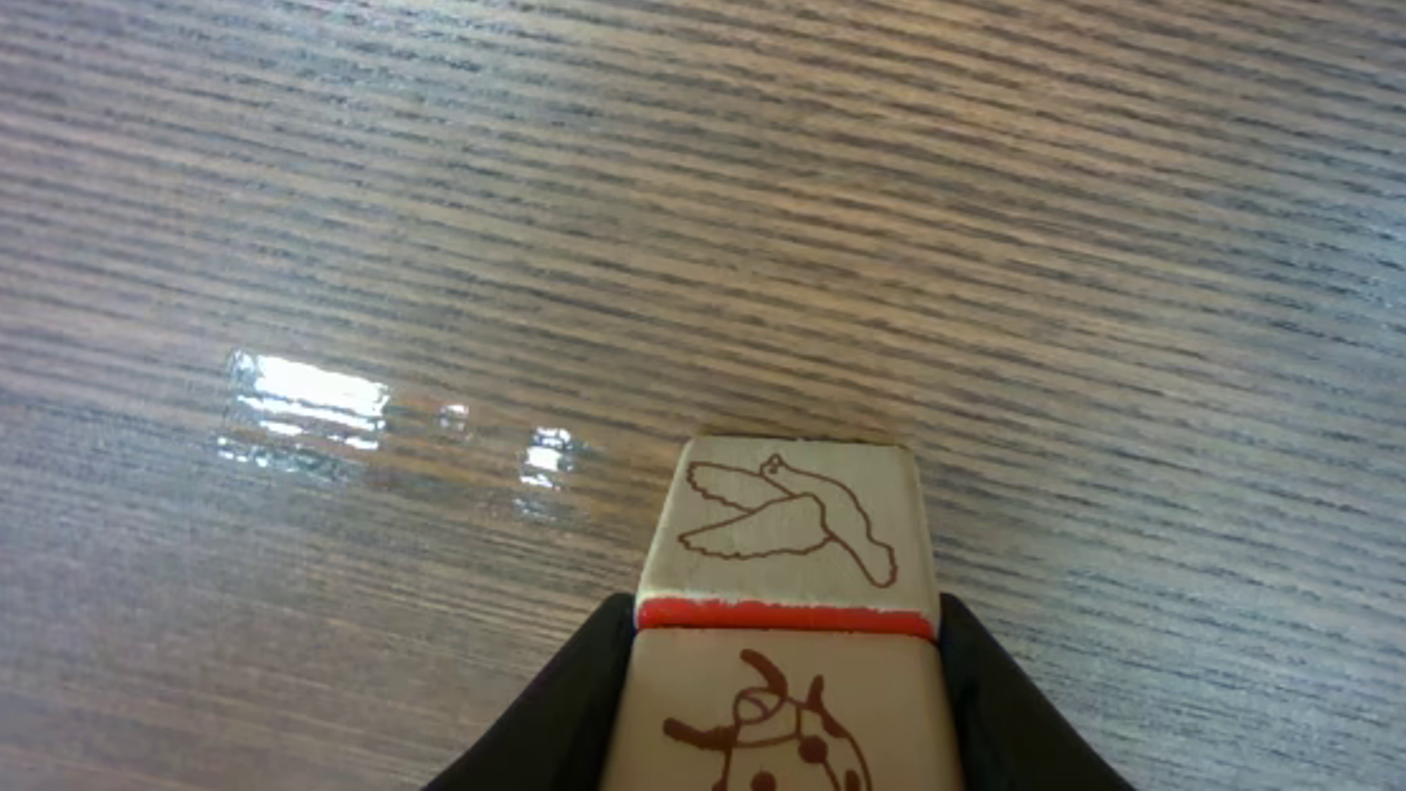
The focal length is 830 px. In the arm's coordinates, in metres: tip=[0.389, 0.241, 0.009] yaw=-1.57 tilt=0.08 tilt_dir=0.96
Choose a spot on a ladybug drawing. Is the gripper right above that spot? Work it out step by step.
Ladybug drawing: pixel (789, 751)
Spot straight below the gripper: (793, 536)
Error right in the image: about 0.003 m
Error up in the image: about 0.011 m (measured in the arm's xy plane; from this camera angle, the point appears below the landing spot)
Image right, in the arm's axes = (cos(yaw), sin(yaw)) = (cos(-1.57), sin(-1.57)) = (0.001, -1.000)
Image up, in the arm's axes = (-sin(yaw), cos(yaw)) = (1.000, 0.001)
Move = error right * image right + error up * image up = 0.003 * (0.001, -1.000) + 0.011 * (1.000, 0.001) = (0.011, -0.003) m
Target = tip + move = (0.389, 0.241) + (0.011, -0.003) = (0.400, 0.238) m
Distance to move = sqrt(0.011^2 + (-0.003)^2) = 0.011 m
Lined up (within 0.02 m)? 0.011 < 0.02, so yes
